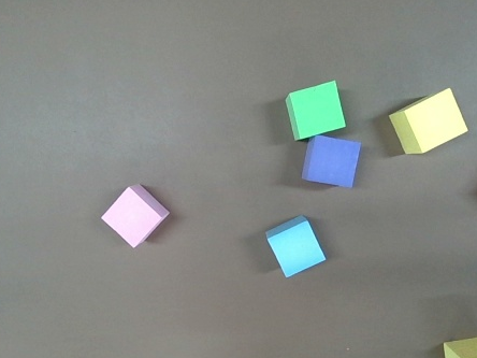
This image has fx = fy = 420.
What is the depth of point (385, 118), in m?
0.590
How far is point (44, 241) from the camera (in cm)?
64.4
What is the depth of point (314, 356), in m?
0.657
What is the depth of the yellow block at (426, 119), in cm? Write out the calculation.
Real size: about 6.2 cm
Opposite edges: (419, 101), (438, 145)
Size in the image = sqrt((438 - 419)^2 + (145 - 101)^2) = 48 px
Depth = focal length * real size / size in the image = 420 * 6.2 / 48 = 54.2 cm
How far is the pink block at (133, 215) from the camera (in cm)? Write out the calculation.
Real size: about 6.9 cm
Opposite edges: (118, 232), (152, 196)
Size in the image = sqrt((152 - 118)^2 + (232 - 196)^2) = 50 px
Depth = focal length * real size / size in the image = 420 * 6.9 / 50 = 58.0 cm
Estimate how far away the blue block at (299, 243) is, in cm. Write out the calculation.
Real size: about 5.9 cm
Opposite edges: (275, 255), (315, 236)
Size in the image = sqrt((315 - 275)^2 + (255 - 236)^2) = 44 px
Depth = focal length * real size / size in the image = 420 * 5.9 / 44 = 56.3 cm
